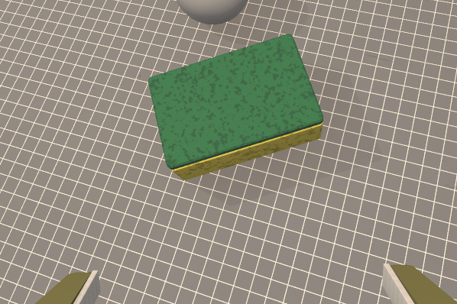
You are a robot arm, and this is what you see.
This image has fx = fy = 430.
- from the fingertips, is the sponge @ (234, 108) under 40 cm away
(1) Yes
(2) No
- 1
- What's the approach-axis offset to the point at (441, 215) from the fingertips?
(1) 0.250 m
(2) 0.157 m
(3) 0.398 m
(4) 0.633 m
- 2
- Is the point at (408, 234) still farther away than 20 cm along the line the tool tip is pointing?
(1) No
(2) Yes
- 1
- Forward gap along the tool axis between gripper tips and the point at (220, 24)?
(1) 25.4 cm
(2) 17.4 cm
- 1
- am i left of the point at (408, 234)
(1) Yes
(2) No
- 1
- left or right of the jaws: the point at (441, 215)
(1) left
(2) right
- 2
